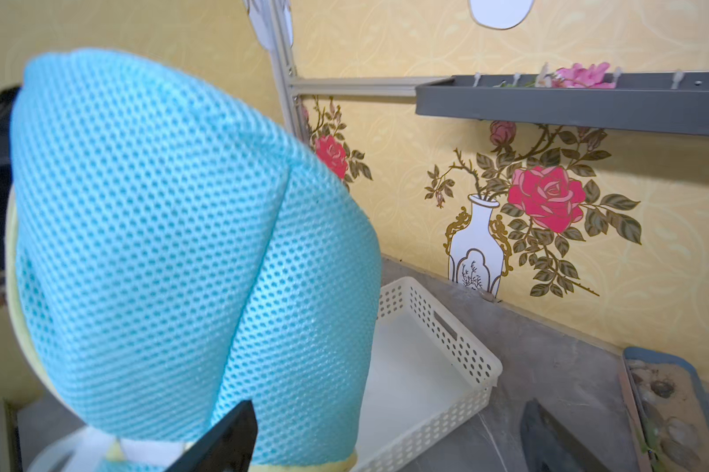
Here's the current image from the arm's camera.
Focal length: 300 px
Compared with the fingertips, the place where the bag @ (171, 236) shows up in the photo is higher.
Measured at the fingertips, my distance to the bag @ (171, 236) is 9 cm.
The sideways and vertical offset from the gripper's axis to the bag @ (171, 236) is 7 cm left and 5 cm up.
